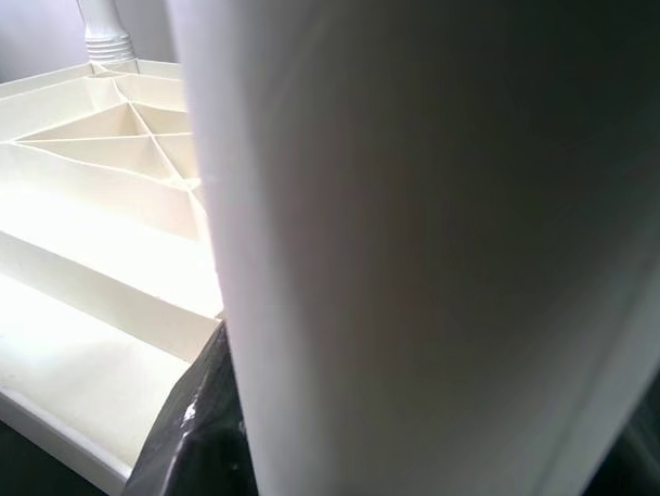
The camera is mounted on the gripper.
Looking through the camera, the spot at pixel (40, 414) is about 19 cm away.
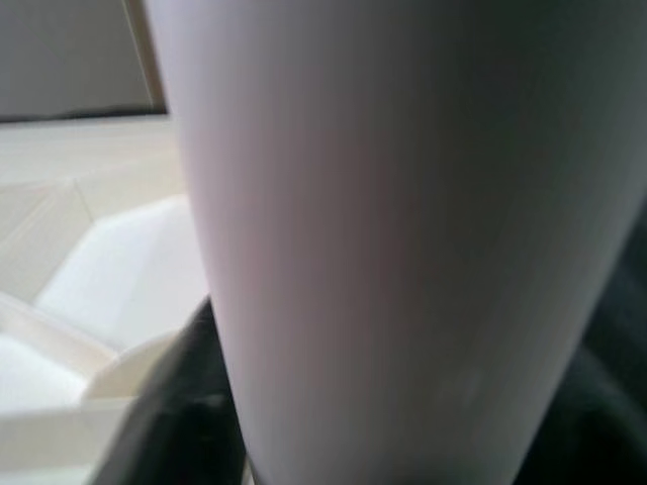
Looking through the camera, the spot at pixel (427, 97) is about 4 cm away.
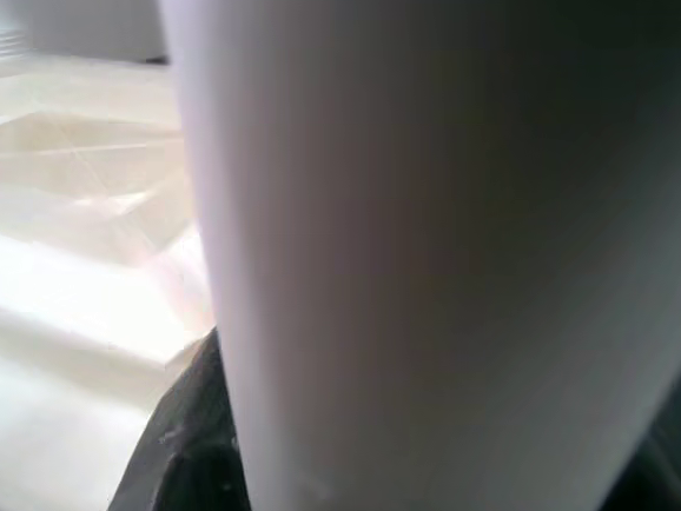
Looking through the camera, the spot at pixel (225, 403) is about 6 cm away.
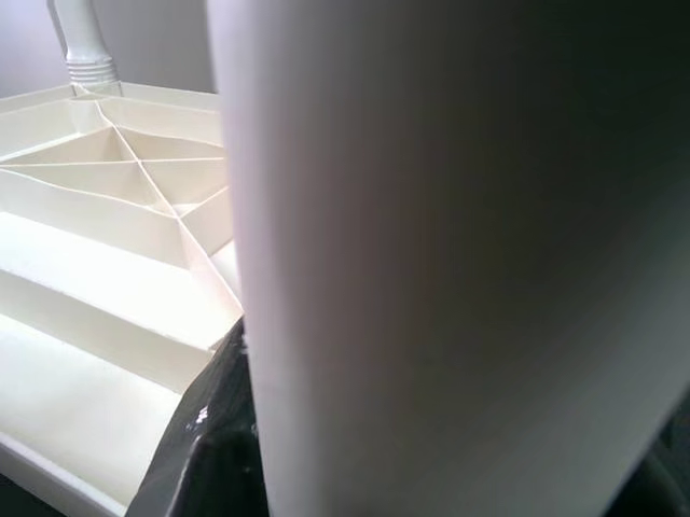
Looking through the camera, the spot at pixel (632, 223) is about 6 cm away.
